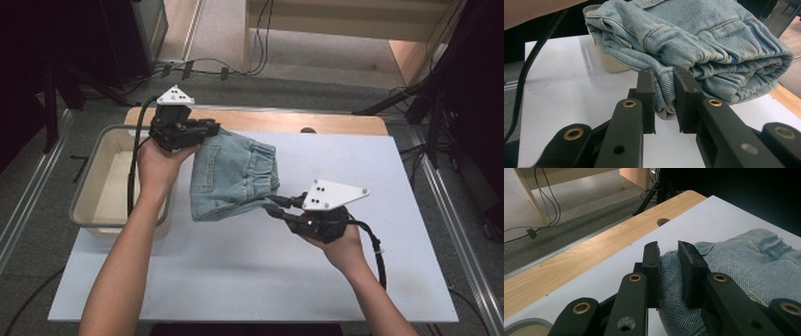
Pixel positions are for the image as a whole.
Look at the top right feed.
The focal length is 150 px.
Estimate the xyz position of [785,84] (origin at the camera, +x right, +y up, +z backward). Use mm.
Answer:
(1341, -5, -1524)

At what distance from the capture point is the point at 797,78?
5.283 feet

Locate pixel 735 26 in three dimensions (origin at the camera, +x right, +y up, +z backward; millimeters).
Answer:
(76, 53, -139)

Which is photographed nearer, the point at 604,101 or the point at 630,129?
the point at 630,129

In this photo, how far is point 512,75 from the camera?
1.16 metres

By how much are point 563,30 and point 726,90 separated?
127.9 centimetres

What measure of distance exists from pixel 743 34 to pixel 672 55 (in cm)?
7.4

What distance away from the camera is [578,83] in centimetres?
32.9

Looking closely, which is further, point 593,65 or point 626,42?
point 593,65

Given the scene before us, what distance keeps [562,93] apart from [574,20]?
973 millimetres

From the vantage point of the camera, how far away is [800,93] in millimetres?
1441

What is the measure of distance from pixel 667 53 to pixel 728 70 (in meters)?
0.06

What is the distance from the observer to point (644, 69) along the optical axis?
0.357ft

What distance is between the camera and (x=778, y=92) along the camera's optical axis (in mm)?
404

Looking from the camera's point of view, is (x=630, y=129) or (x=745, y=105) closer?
(x=630, y=129)

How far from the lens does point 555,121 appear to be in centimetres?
26.3

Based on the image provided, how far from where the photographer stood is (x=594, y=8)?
405 mm
